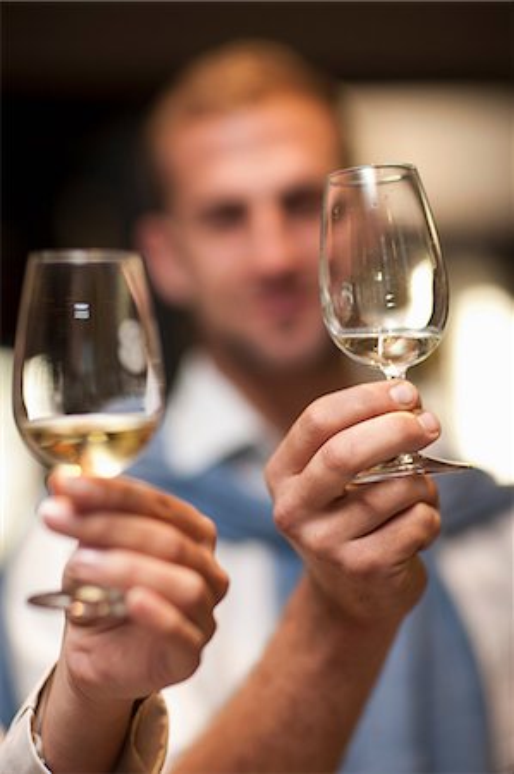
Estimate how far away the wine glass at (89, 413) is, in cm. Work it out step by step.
Edge pixels: (82, 248), (82, 622)
Actual size ≈ 18.3 cm
Size in pixels = 622 − 248 = 374 px
Focal length ≈ 2260 px
Depth = focal length × actual size / size in pixels = 2260 × 18.3 / 374 = 110.6 cm
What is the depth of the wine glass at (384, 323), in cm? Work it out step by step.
Edge pixels: (372, 164), (404, 476)
Actual size ≈ 15.8 cm
Size in pixels = √((404 − 372)² + (476 − 164)²) = 314 px
Depth = focal length × actual size / size in pixels = 2260 × 15.8 / 314 = 113.7 cm
